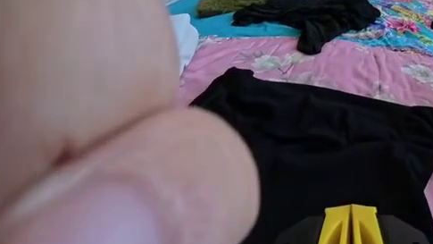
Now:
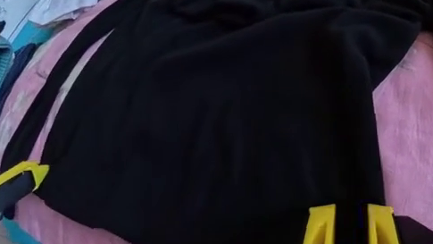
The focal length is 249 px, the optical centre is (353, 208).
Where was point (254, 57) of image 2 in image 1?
[348, 178]
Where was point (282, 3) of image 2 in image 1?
[351, 136]
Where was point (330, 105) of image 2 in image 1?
[404, 209]
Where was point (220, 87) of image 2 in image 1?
[333, 198]
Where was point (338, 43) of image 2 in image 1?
[399, 170]
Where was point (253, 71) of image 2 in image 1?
[352, 189]
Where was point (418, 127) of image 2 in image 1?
out of view
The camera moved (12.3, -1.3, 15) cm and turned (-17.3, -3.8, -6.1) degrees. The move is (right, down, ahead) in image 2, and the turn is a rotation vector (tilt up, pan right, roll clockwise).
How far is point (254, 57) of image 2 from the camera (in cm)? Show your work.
Same point in image 1: (348, 178)
Lens distortion: too large to triangulate
Estimated depth ≈ 20.5 cm
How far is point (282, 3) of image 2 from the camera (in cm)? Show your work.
Same point in image 1: (351, 136)
Lens distortion: too large to triangulate
Estimated depth ≈ 22.1 cm
